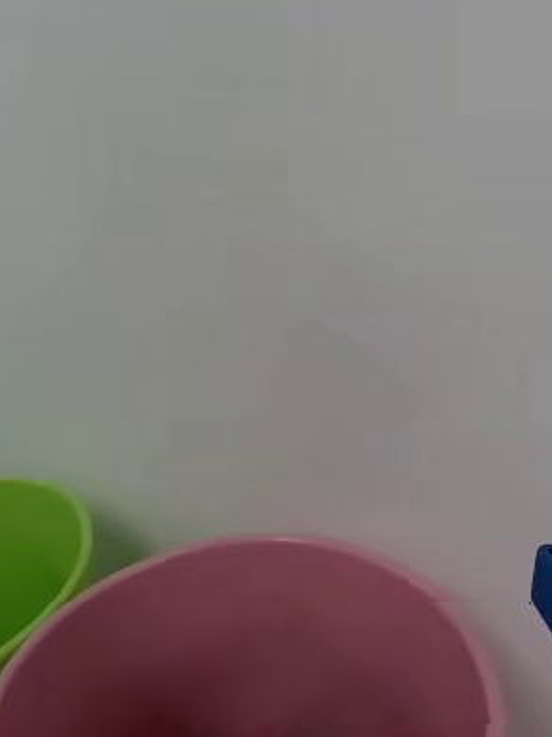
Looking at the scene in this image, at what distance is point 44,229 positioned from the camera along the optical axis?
342 millimetres

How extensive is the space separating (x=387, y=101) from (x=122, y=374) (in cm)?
17.6

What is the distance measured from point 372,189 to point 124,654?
207 mm

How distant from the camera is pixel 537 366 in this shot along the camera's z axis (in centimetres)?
25.4

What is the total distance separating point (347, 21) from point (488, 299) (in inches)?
4.02

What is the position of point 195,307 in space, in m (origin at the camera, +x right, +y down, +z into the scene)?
(-0.034, -0.026, 0.316)

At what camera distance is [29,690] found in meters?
0.264

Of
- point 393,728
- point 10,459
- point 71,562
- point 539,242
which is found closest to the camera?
point 539,242

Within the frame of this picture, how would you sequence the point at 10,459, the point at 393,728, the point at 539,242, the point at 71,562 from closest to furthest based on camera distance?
the point at 539,242, the point at 393,728, the point at 71,562, the point at 10,459

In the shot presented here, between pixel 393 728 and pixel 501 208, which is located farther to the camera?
pixel 393 728

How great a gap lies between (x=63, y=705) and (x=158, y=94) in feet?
0.775

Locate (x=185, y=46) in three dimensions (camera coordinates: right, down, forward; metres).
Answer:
(-0.033, -0.119, 0.273)

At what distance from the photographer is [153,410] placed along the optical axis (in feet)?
1.146

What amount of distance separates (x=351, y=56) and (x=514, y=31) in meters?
0.052

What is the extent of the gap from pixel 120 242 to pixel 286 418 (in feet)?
0.341

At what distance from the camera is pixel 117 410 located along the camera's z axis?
362 mm

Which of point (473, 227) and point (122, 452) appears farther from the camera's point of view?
point (122, 452)

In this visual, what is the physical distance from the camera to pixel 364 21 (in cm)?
23.9

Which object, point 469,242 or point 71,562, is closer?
point 469,242

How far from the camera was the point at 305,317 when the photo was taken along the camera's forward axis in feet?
0.955

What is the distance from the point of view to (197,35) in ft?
0.883

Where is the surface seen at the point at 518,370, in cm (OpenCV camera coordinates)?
(8.2, 0.1, 25.8)

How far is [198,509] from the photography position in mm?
359
